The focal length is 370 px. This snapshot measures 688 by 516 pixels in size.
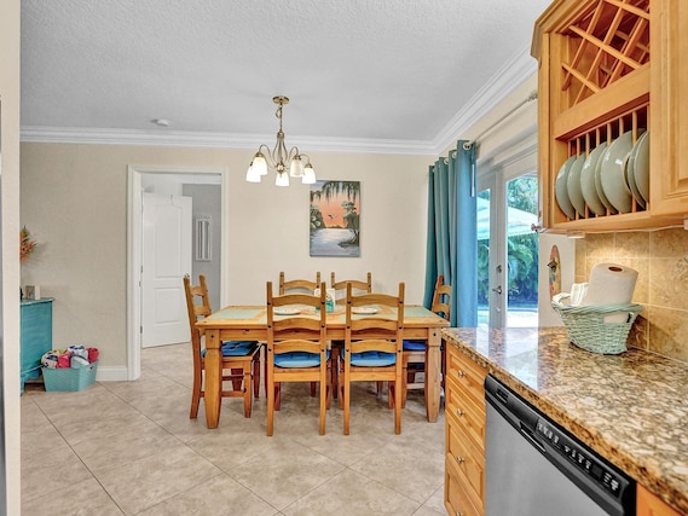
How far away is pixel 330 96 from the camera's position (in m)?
2.79

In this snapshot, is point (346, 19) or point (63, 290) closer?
point (346, 19)

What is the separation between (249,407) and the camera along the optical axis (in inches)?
109

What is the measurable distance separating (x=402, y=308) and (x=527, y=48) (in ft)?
5.54

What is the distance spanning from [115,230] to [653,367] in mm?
4188

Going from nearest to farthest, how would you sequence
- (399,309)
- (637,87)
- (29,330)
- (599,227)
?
(637,87) < (599,227) < (399,309) < (29,330)

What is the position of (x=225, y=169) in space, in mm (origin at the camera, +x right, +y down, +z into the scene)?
(-1189, -890, 3826)

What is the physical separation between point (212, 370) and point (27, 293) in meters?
2.33

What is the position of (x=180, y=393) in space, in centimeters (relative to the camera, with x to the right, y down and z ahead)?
(-145, 120, 339)

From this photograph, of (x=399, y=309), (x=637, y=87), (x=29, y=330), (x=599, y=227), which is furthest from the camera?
(x=29, y=330)

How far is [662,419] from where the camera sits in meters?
0.80

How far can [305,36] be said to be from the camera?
2042 millimetres

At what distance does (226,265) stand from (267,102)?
1.68m

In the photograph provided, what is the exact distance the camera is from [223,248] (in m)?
3.83

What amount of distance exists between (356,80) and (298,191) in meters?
1.55

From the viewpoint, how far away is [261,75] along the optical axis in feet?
8.15

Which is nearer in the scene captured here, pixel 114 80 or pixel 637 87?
pixel 637 87

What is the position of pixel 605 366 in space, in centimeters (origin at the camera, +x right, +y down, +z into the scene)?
(84, 35, 118)

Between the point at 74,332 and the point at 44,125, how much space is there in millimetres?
1963

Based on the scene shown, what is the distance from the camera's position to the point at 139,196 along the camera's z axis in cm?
384

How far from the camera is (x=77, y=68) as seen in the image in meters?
2.45

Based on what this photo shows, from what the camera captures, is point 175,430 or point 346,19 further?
point 175,430

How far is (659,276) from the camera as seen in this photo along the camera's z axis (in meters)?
1.30
